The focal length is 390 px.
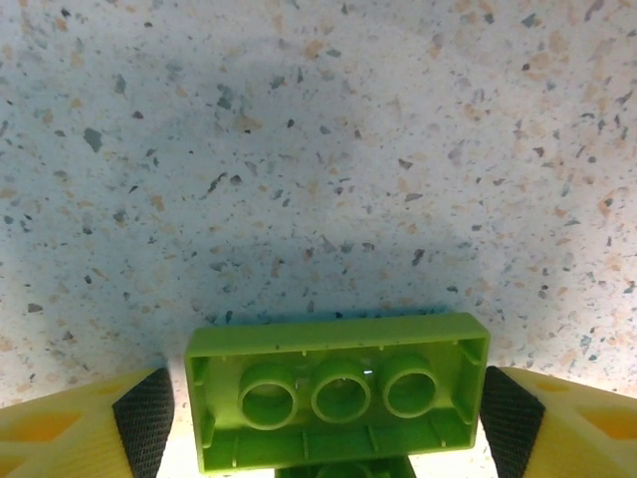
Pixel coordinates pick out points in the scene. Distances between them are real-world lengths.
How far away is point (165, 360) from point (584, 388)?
0.090 metres

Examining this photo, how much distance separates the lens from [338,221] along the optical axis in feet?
0.283

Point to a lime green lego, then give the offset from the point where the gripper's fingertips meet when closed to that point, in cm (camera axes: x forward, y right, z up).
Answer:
[336,403], offset (-0.2, 0.3, -0.3)

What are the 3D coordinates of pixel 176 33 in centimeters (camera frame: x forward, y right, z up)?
(7.2, -2.7, 3.9)

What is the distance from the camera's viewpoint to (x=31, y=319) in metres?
0.085

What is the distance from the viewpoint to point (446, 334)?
8.7 centimetres

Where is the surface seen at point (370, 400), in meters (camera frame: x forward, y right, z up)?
(0.093, 0.012, -0.038)

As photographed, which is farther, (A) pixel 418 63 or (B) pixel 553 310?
(B) pixel 553 310

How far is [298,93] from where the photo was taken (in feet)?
0.254

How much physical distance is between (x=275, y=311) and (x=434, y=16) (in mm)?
70

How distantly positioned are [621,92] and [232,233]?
91 mm

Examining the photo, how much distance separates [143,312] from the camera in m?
0.088

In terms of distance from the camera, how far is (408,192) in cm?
8.6

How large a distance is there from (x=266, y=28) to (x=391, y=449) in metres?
0.095

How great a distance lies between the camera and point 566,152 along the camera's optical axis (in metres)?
0.087

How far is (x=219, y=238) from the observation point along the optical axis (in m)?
0.085
